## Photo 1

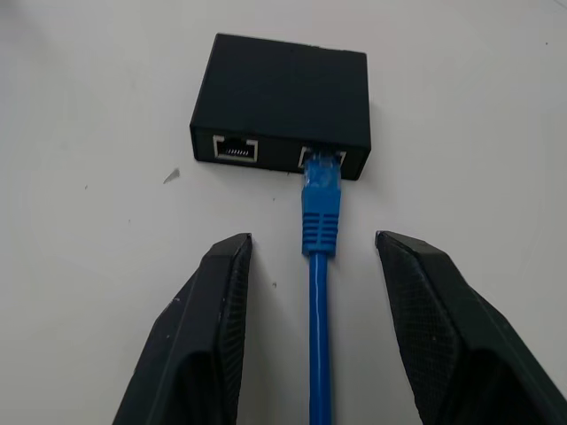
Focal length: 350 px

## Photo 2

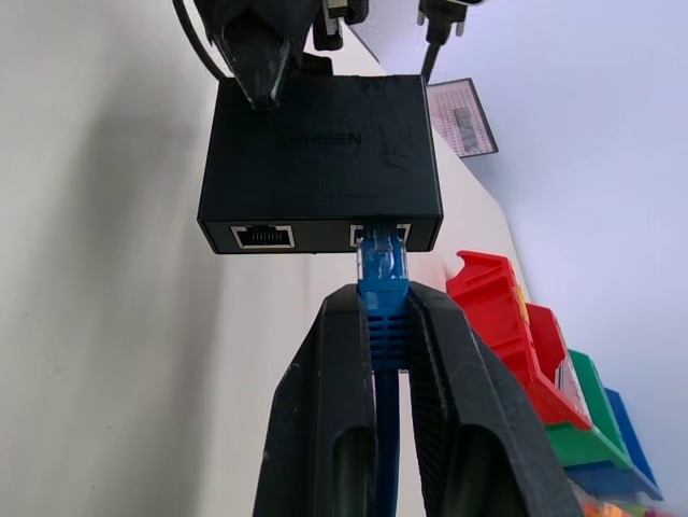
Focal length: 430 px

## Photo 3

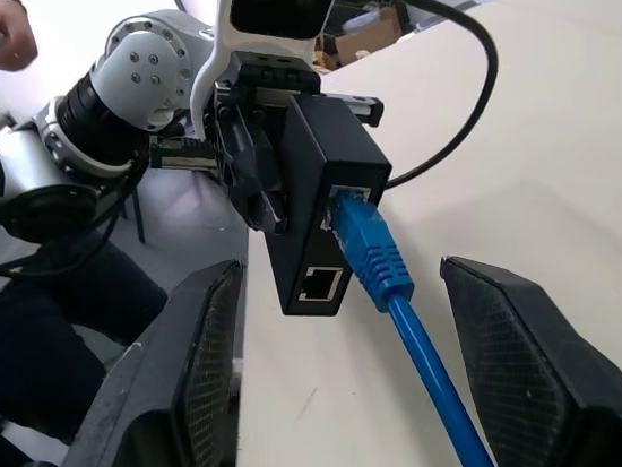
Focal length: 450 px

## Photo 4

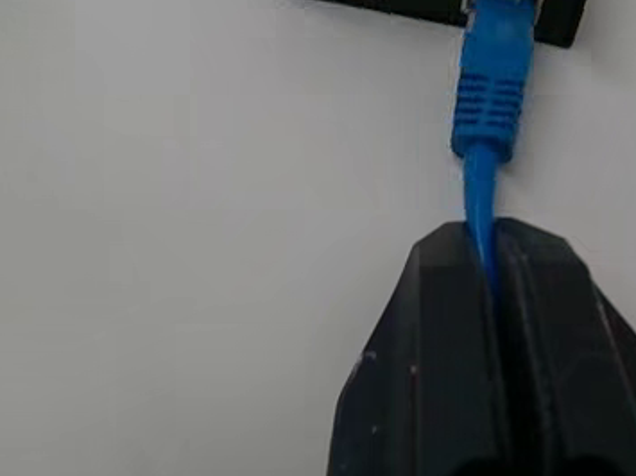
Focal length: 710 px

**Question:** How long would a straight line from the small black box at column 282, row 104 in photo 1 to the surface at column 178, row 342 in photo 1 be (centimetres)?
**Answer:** roughly 8.1 cm

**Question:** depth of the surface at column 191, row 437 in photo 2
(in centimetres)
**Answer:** roughly 17.7 cm

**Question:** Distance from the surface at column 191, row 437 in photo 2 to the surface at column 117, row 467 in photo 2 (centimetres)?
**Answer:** roughly 3.3 cm

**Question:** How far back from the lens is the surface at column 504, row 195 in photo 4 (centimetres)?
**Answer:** roughly 11.2 cm

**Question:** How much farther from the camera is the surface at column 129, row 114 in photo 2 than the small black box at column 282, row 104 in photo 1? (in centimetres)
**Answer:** 11.4 cm

